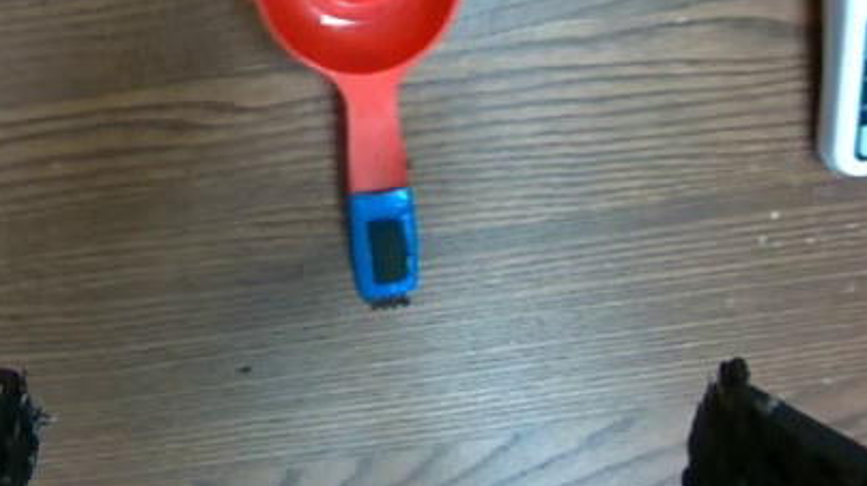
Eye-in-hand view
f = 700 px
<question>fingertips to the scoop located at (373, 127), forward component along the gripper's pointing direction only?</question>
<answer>roughly 0.141 m</answer>
